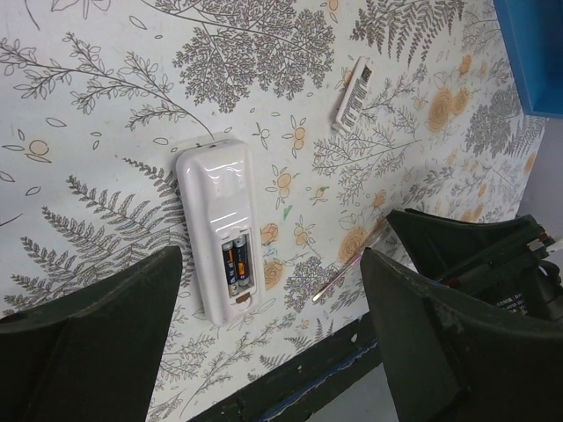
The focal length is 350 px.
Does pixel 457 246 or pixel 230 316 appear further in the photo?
pixel 457 246

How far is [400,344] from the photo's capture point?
10.5 cm

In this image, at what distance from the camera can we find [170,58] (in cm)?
18.2

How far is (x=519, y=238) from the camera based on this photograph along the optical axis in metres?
0.272

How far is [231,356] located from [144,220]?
155 millimetres

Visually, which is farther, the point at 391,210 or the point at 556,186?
the point at 556,186

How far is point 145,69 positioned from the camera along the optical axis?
176mm

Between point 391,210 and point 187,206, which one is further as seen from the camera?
point 391,210

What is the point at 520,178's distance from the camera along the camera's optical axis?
0.598 m

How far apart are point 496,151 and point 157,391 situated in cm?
52.4

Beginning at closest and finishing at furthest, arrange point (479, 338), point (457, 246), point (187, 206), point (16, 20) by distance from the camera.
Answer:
point (479, 338) → point (16, 20) → point (187, 206) → point (457, 246)

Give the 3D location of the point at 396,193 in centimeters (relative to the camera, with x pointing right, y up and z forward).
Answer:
(12.9, 2.2, 36.5)

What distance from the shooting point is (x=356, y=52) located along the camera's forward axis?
26.1 centimetres

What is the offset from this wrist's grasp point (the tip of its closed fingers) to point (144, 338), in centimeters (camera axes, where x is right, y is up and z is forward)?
(-4.0, -2.2, -4.1)

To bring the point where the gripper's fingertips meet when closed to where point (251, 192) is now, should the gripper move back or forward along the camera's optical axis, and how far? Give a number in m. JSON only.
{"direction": "forward", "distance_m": 0.070}

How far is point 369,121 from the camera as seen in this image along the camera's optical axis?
29.9 centimetres

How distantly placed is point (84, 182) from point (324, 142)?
0.566 feet

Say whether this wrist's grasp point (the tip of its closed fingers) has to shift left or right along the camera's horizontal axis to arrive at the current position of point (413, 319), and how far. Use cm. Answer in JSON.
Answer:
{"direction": "right", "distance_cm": 4.0}

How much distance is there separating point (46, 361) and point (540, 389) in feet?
0.277

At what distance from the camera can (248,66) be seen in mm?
211

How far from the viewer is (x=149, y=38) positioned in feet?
0.565

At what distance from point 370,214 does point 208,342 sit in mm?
197

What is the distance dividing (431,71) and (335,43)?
135 mm

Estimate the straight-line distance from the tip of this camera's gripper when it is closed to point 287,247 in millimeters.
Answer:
142

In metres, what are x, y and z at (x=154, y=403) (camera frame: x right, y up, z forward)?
(-0.092, -0.144, 0.260)

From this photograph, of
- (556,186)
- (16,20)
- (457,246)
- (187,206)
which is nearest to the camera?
(16,20)

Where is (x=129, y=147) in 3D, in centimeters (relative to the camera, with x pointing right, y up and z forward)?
(-7.8, 3.6, 18.5)
